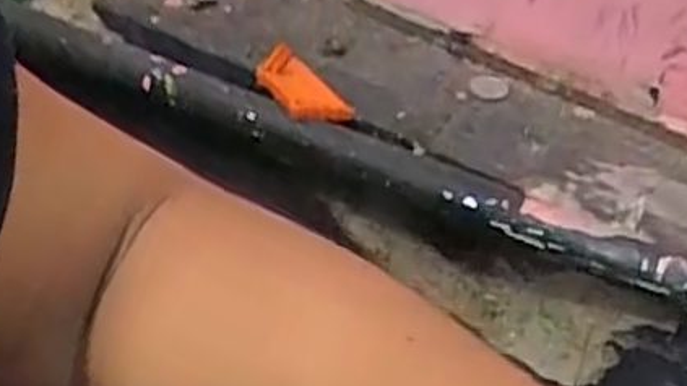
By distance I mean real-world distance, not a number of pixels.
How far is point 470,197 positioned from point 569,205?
50 millimetres

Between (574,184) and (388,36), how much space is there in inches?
6.26

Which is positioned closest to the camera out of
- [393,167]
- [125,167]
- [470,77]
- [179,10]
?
[125,167]

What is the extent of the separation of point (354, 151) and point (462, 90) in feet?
0.267

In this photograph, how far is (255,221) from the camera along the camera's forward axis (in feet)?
0.965

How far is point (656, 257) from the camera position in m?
0.481

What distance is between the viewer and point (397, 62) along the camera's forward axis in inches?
24.51

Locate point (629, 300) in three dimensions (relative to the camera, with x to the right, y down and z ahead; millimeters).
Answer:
(140, 53, 508)

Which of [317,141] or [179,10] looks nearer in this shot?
[317,141]

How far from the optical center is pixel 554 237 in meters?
0.496

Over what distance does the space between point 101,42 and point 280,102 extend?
0.133 meters

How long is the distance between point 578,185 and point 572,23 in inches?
5.96

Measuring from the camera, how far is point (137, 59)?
62.5cm

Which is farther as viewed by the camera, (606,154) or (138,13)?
(138,13)

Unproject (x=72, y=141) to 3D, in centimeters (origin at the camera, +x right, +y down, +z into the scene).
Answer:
(-8.5, -1.6, 31.5)

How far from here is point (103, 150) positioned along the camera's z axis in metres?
0.314

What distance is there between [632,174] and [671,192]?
0.021 m

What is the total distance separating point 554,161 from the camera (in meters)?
0.547

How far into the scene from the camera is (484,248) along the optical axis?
0.532 metres

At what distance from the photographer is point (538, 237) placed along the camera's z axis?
50.2 centimetres

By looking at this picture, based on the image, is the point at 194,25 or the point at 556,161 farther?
the point at 194,25

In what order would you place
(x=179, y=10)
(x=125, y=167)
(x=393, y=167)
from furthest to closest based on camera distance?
(x=179, y=10)
(x=393, y=167)
(x=125, y=167)

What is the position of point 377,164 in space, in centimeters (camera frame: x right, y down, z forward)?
(1.8, -1.5, 54.7)
